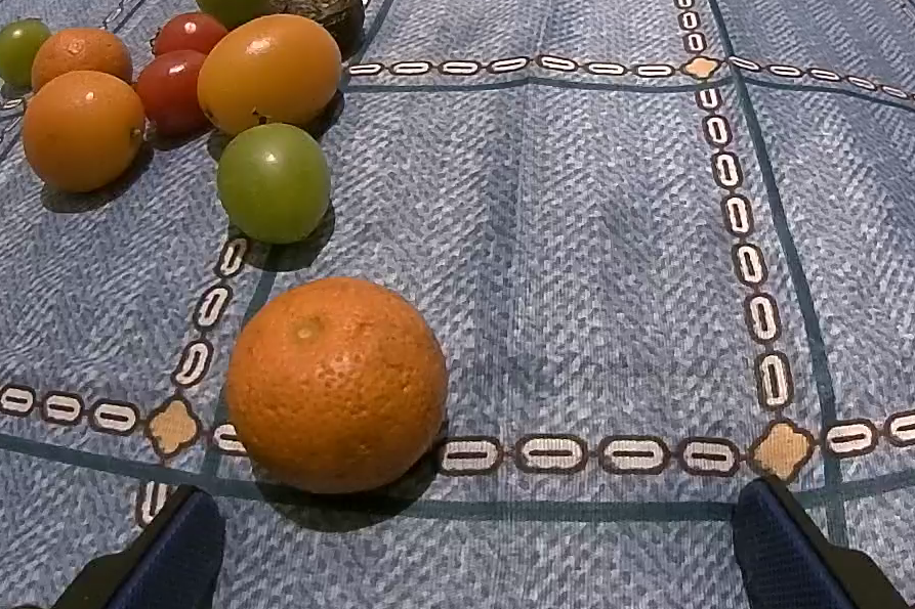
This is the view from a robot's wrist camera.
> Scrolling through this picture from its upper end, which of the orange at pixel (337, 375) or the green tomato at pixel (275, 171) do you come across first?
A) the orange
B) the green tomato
B
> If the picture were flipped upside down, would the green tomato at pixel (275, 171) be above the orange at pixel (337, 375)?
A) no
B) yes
A
